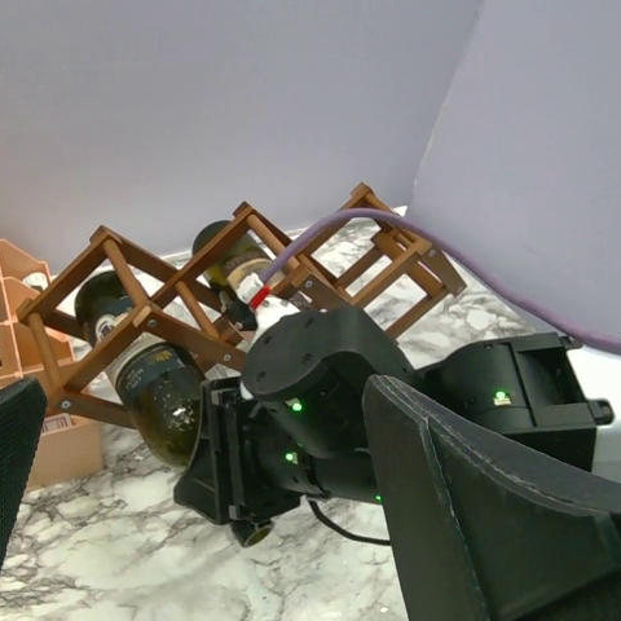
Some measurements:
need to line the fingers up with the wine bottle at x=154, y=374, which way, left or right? left
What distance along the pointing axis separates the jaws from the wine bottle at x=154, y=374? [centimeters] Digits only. 18.1
